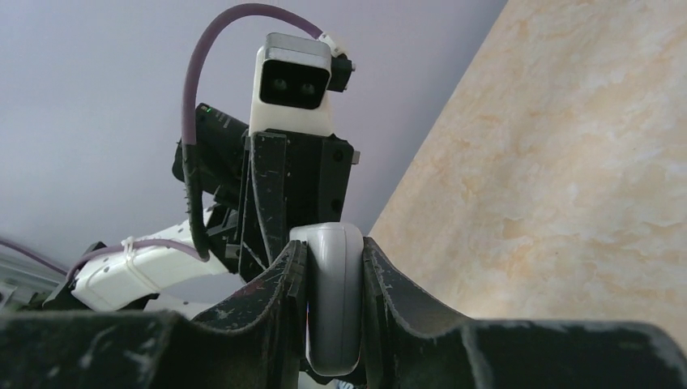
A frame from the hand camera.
What is the depth value of the surface at [27, 205] in mm? Leave out the unit.
=> 641
Tell me how far into the scene the surface at [288, 187] sits, measured from the camera. (Unit: mm) Leave out the unit.
=> 237
How far does the camera sit from the surface at [250, 294] in mm? Leave out the unit.
=> 86
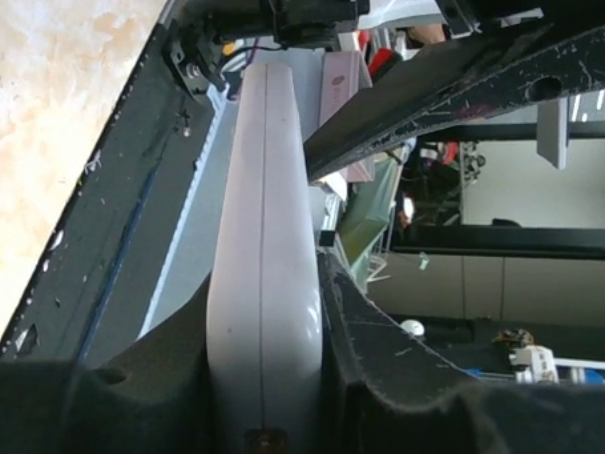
What is the depth value of the surface at [539, 13] in mm? Leave out the unit.
=> 191
Tell me how far into the scene the surface at [271, 345] sits, measured from the camera. (Unit: mm) Leave out the unit.
=> 82
How far does the camera sit from the surface at [108, 116] in mm? Leave out the unit.
=> 401
